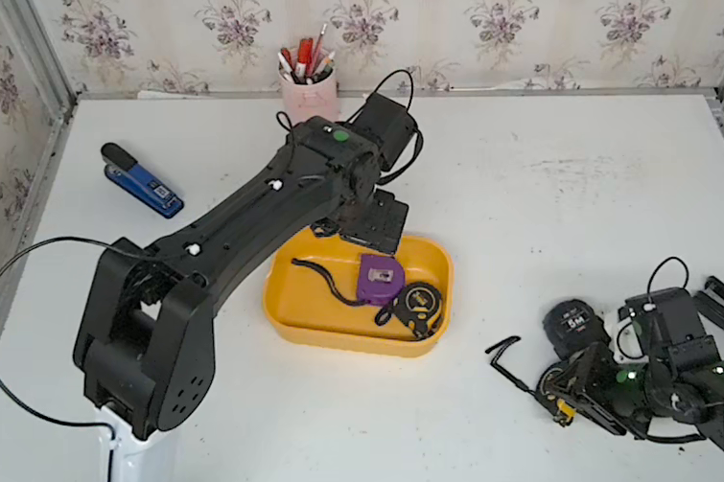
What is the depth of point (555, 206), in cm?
108.5
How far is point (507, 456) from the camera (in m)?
0.851
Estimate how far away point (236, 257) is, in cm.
54.3
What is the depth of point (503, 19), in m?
1.176
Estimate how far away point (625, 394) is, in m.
0.743
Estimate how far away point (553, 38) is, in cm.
120.2
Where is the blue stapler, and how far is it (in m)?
(127, 173), 1.082 m
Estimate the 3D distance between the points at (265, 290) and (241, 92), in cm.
45.0
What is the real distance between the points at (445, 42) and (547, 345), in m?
0.532
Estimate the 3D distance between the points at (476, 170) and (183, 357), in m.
0.716
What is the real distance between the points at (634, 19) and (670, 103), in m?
0.181
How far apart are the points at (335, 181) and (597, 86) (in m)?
0.795
